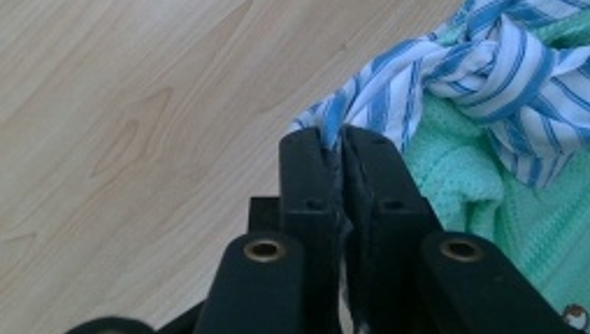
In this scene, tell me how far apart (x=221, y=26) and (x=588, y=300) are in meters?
0.22

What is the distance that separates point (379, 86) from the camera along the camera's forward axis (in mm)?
95

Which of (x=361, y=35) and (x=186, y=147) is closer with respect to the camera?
(x=186, y=147)

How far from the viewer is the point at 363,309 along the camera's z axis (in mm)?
80

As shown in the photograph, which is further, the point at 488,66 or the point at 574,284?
the point at 574,284

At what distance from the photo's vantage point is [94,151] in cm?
25.1

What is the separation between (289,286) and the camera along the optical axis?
6.5 cm

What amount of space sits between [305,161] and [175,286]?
0.505ft

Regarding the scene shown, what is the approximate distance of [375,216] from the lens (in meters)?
0.07

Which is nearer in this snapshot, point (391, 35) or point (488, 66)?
point (488, 66)

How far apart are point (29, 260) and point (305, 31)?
0.18m

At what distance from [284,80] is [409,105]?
0.570 ft

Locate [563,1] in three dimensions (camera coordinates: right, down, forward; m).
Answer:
(0.058, -0.036, 0.108)

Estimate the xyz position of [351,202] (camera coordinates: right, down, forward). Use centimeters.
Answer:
(1.0, 0.6, 8.9)

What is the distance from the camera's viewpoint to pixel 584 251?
20.5cm

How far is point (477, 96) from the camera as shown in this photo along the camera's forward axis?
0.10m

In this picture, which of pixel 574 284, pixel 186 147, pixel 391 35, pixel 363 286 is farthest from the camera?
pixel 391 35

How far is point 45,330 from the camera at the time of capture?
21.9 cm

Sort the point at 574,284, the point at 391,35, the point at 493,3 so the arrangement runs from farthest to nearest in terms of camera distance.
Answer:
the point at 391,35
the point at 574,284
the point at 493,3

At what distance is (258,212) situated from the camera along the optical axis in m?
0.09

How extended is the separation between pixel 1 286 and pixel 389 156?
0.21 m

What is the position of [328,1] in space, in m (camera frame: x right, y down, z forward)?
(0.019, -0.094, 0.281)
